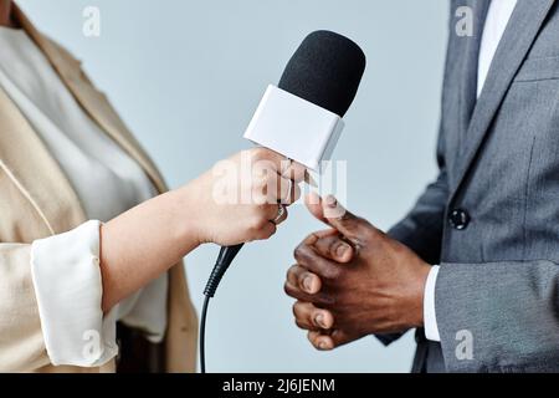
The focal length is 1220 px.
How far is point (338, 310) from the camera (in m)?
1.309
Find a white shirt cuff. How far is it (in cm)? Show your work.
Location: (73, 299)
Edge pixels: (62, 234), (83, 366)
Apparent size = sqrt((83 - 62)^2 + (366 - 234)^2) = 134 px
Physical size: about 12.4 cm
Depth = focal length * physical size / apparent size = 1220 * 12.4 / 134 = 112.9 cm
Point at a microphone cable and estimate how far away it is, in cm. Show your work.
Location: (210, 292)
Edge pixels: (200, 372), (226, 246)
Apparent size = sqrt((226 - 200)^2 + (372 - 246)^2) = 129 px
Physical size: about 11.8 cm
Depth = focal length * physical size / apparent size = 1220 * 11.8 / 129 = 111.6 cm
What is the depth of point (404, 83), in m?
1.531
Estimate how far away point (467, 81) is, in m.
1.305
